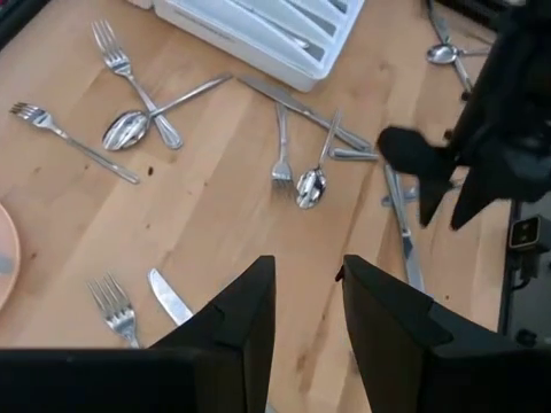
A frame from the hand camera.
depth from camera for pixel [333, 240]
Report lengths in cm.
47.0 cm.
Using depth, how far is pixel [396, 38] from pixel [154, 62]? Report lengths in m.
0.403 m.
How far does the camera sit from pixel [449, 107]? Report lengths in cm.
60.5 cm.
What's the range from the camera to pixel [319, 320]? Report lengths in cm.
42.9 cm.
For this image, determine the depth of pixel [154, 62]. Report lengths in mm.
497 mm.
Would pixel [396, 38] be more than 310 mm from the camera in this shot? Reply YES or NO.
YES.
